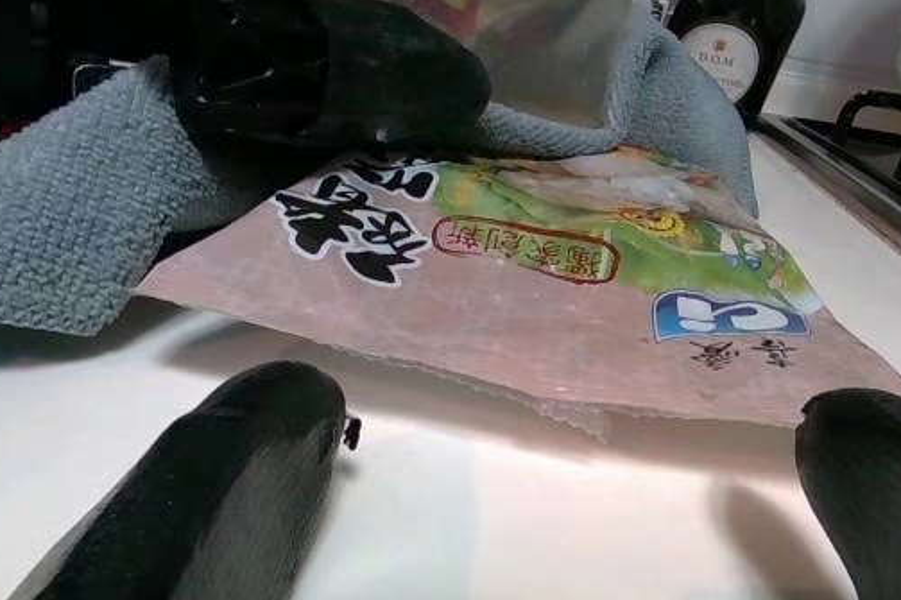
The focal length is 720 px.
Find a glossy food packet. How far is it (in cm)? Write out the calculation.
Position in the image: (554, 298)
Endpoints: (159, 266), (818, 294)
Apparent size = √((818 - 159)² + (294 - 266)²) = 660 px
True size ≈ 13.0 cm
Depth = focal length × true size / apparent size = 720 × 13.0 / 660 = 14.2 cm
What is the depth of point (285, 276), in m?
0.13
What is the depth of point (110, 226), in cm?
12.6
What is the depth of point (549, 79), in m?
0.22
